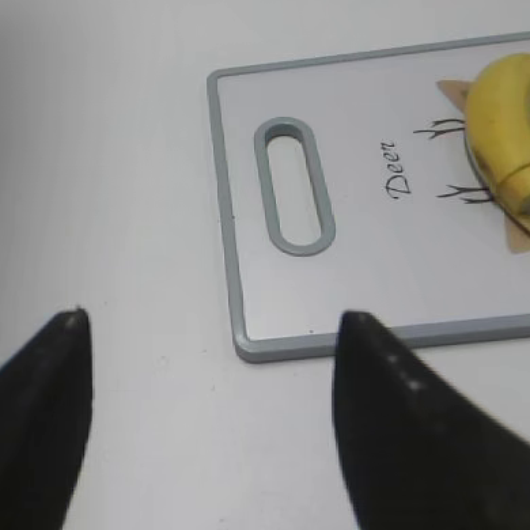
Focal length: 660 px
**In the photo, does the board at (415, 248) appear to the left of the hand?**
no

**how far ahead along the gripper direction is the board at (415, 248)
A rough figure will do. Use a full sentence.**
Projected onto the approach axis, the distance from the fingertips to the board at (415, 248) comes to 244 mm.

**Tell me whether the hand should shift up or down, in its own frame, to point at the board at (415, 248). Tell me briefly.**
It's down.

